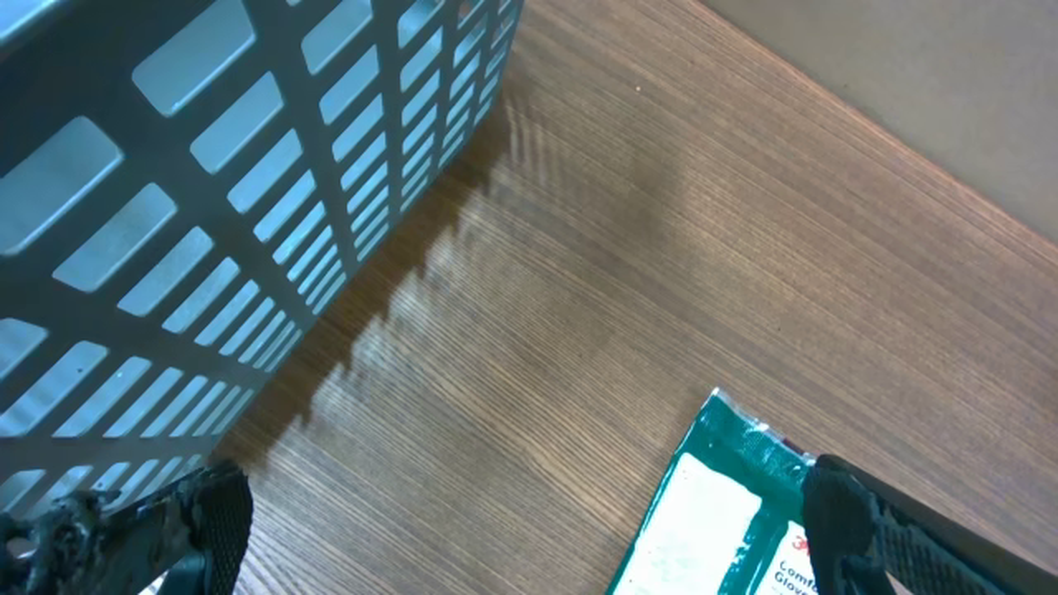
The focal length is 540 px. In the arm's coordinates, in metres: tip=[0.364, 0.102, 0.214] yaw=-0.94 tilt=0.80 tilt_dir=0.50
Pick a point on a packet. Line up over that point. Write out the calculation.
Packet: at (721, 544)
Where the gripper would land: (477, 484)
Gap right in the image: about 0.142 m
Gap up in the image: about -0.032 m
Image right, in the arm's axes = (cos(yaw), sin(yaw)) = (cos(-0.94), sin(-0.94)) = (0.590, -0.808)
Image up, in the arm's axes = (-sin(yaw), cos(yaw)) = (0.808, 0.590)
Move = gap right * image right + gap up * image up = 0.142 * (0.590, -0.808) + (-0.032) * (0.808, 0.590) = (0.058, -0.134) m
New position = tip + move = (0.364, 0.102) + (0.058, -0.134) = (0.422, -0.032) m
Distance to move = sqrt(0.058^2 + (-0.134)^2) = 0.146 m
Lined up already (within 0.02 m)? 0.146 >= 0.02, so no
